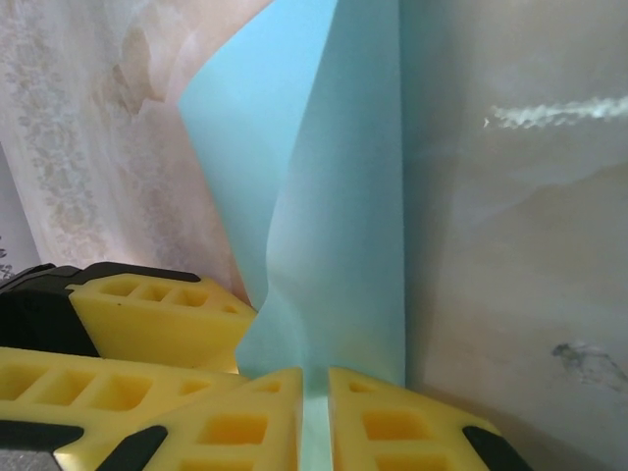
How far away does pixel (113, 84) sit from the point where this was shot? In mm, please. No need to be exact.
160 mm
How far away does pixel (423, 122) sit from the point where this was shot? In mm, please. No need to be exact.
65 mm
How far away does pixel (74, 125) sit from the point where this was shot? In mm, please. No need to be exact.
222 mm
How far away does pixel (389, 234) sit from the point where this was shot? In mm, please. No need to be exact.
74 mm
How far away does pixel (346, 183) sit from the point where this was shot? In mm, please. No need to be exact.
73 mm
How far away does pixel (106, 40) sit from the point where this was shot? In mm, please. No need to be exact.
152 mm
